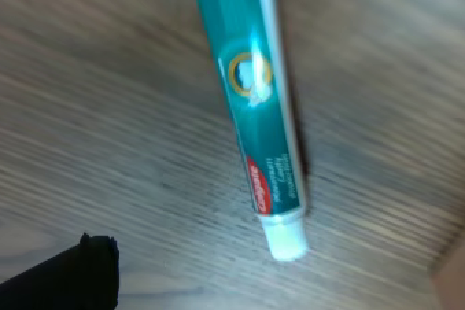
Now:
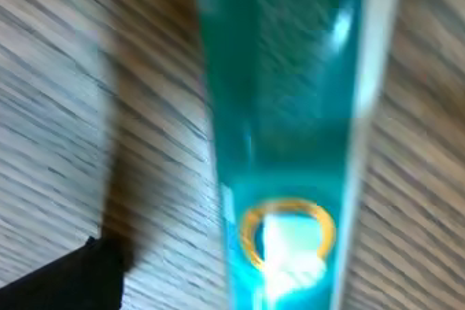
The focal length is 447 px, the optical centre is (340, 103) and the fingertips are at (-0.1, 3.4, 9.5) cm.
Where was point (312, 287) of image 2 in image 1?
[267, 100]
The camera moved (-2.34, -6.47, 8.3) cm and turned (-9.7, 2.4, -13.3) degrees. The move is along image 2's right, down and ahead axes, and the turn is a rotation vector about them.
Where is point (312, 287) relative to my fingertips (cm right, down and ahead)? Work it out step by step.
In image 1: (267, 100)
Lens distortion: small
Without the rotation = (267, 100) rotated by (9.7, -2.4, 13.3) degrees = (258, 4)
Shift in y = 4 - 287 = -283 px
Pixels from centre = 4 - 103 = -99 px
Depth = (focal length · move down - pixels from centre · move ahead) / shift = (447 · (-6.47) - (-99) · 8.3) / (-283) = (-2892.09 - (-821.7)) / (-283) = -2070.39 / (-283) = 7.3 cm
Right of the camera = (x - centre x) · depth / focal length = (312 - 340) · 7.3 / 447 = -0.5 cm
Down from the camera = (y - centre y) · depth / focal length = (287 - 103) · 7.3 / 447 = 3.0 cm
From the fingertips = (right, down, depth) - fingertips = (-0.5, 3.0, 7.3) - (-0.1, 3.4, 9.5) = (-0.4, -0.4, -2.2) cm
Between the fingers? maybe
